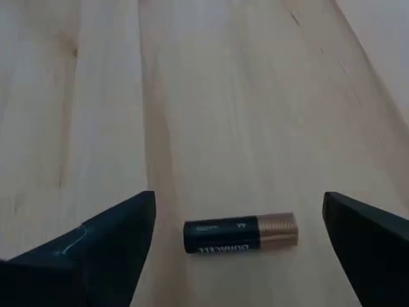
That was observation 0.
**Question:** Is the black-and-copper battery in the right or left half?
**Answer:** Right.

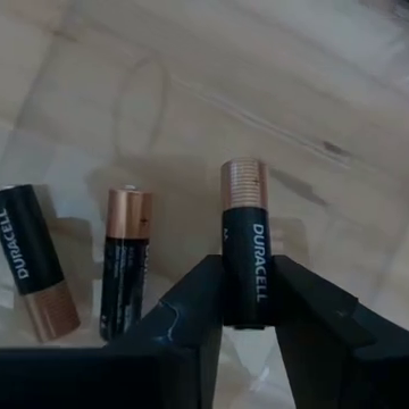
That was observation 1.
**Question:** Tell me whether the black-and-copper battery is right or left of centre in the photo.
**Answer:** Left.

